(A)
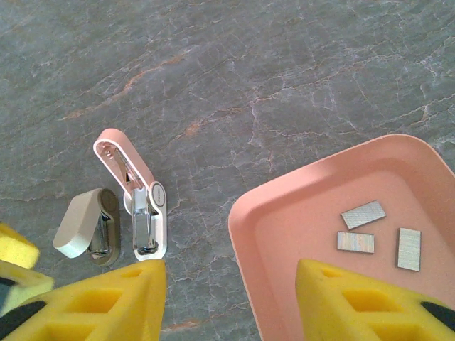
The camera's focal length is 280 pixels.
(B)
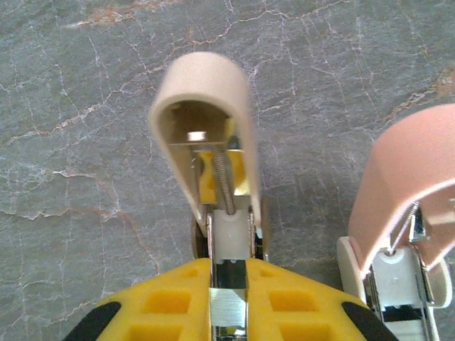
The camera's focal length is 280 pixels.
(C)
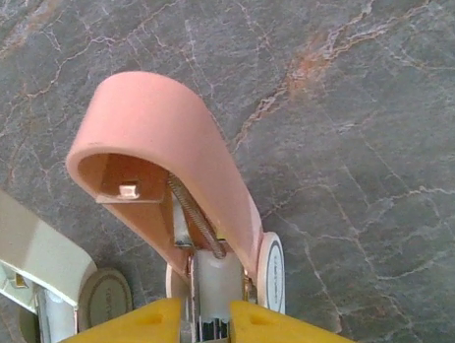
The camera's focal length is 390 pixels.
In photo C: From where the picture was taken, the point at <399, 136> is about 11 centimetres away.
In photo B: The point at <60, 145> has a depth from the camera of 14 centimetres.
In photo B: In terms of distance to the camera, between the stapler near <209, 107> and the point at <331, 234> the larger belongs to the point at <331, 234>.
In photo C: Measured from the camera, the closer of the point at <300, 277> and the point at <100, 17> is the point at <300, 277>.
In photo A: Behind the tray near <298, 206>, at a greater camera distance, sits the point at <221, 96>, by 6 centimetres.
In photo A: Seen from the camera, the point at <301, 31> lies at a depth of 28 centimetres.
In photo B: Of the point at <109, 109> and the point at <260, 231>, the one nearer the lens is the point at <260, 231>.
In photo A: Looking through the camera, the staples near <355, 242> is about 19 centimetres away.
